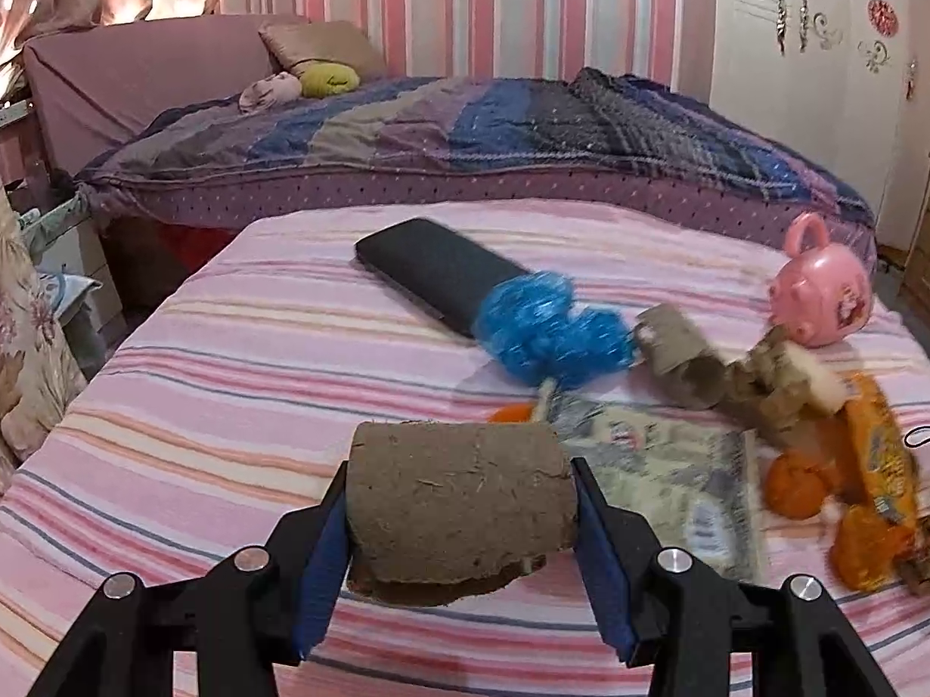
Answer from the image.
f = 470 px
Question: Relative to the black phone, does the brown cardboard roll belong to the background or the foreground of the shot?
Answer: the foreground

Question: If a ripple spread out evenly in all directions from the camera, which object would it pass first, the black phone or the brown cardboard roll?
Answer: the brown cardboard roll

